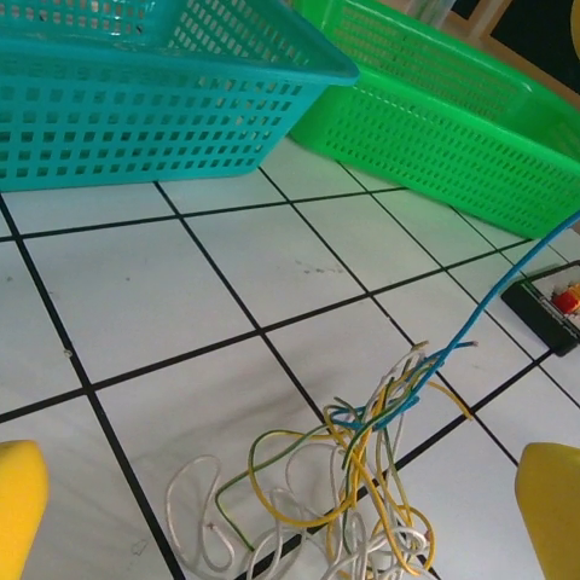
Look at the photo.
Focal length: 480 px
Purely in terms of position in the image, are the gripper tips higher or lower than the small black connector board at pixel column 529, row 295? Lower.
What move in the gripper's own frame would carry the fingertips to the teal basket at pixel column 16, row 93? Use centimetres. Left: 11.9 cm, then up: 5.8 cm, then forward: 16.2 cm.
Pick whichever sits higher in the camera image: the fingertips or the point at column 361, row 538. The fingertips.
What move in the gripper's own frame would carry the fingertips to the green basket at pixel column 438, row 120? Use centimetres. Right: 13.3 cm, then up: 2.5 cm, then forward: 34.8 cm.
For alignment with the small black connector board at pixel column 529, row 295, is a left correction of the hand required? No.
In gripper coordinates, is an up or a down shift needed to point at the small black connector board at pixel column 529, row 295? Down.
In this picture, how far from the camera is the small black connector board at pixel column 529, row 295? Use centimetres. 38.7 cm.
